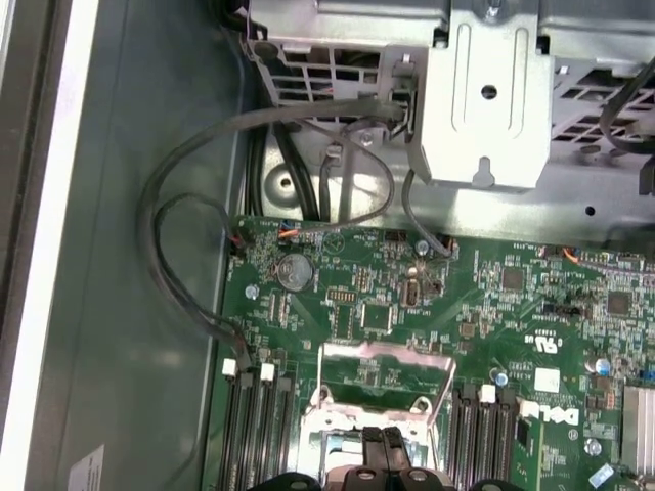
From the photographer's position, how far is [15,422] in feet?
0.282

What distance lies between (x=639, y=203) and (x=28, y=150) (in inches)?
11.55

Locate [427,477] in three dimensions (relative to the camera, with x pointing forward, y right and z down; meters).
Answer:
(0.111, 0.027, 0.063)

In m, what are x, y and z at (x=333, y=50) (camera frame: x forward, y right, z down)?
(0.169, 0.002, -0.083)

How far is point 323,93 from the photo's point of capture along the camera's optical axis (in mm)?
210

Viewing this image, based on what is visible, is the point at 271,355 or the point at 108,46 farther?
the point at 271,355

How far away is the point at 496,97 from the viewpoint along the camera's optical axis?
0.153 m

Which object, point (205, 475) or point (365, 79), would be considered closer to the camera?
point (365, 79)

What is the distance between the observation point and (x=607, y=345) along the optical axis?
8.72 inches

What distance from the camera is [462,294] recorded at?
22.8cm

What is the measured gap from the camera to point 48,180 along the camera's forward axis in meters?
0.090

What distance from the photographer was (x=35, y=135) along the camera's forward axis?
0.091m

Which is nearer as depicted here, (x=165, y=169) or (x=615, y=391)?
(x=165, y=169)

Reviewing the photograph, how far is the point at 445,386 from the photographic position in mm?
223

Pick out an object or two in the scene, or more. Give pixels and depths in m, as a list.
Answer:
- cpu cover (386, 353): 0.226 m

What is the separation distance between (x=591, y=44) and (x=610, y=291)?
0.442ft

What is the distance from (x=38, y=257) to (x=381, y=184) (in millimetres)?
192
